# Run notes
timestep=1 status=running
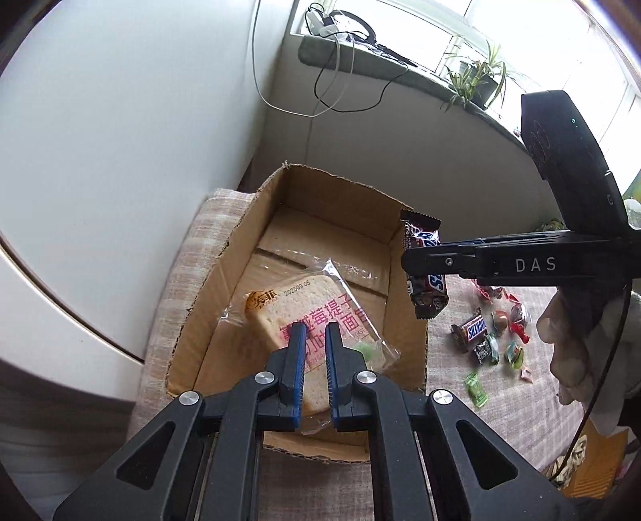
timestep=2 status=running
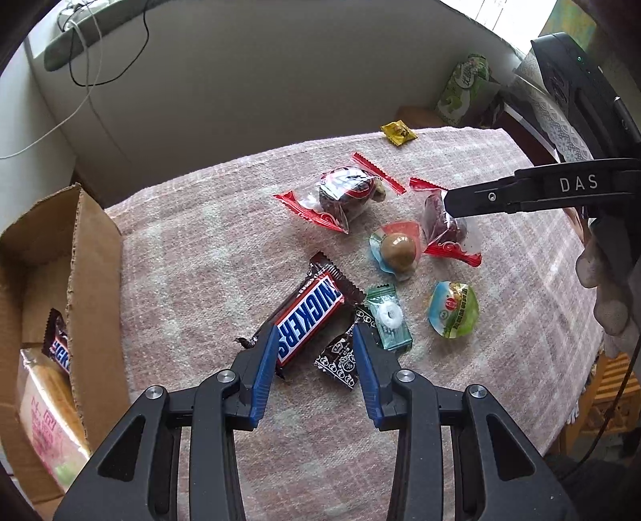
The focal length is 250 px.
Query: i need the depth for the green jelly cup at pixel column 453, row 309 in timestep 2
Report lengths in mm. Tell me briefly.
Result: Estimated at 144 mm.
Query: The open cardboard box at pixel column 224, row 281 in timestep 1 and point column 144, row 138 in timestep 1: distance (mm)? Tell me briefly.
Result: 132 mm or so.
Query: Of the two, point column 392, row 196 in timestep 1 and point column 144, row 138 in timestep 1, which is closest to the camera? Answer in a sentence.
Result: Pretty sure it's point column 144, row 138 in timestep 1.
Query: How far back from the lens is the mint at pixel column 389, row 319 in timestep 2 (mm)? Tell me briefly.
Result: Estimated at 149 mm.
